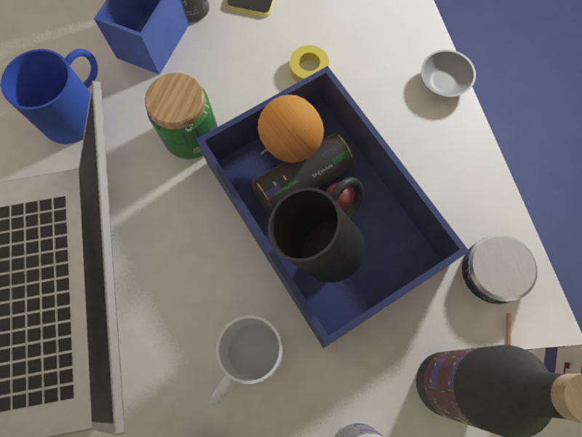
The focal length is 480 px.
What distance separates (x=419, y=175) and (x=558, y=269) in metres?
0.909

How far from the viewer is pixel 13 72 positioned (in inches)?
24.77

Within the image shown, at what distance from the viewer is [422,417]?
1.895ft

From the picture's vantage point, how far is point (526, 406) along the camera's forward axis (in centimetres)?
35.5

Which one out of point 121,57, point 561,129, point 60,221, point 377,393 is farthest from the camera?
point 561,129

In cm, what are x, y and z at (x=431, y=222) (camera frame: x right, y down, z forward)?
(17.3, 0.5, 59.4)

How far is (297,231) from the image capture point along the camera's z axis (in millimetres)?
562

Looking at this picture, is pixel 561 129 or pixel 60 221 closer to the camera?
pixel 60 221

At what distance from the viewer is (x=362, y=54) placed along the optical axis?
0.730 meters

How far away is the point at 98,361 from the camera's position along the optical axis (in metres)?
0.489

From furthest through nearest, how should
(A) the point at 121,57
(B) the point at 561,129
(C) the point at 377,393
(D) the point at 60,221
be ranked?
1. (B) the point at 561,129
2. (A) the point at 121,57
3. (D) the point at 60,221
4. (C) the point at 377,393

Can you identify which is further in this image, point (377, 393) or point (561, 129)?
point (561, 129)

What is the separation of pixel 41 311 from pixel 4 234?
0.396 ft

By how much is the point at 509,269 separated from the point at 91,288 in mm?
498

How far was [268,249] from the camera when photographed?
56.5 centimetres

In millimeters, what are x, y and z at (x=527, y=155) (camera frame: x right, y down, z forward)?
(716, -190, 1452)

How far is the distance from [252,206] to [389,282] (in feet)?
0.688

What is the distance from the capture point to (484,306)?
2.019ft

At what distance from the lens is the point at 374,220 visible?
64.9 cm

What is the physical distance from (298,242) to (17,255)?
0.374 metres

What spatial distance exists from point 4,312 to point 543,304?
0.688 metres

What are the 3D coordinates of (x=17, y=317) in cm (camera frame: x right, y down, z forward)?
(-34.6, 12.6, 60.7)
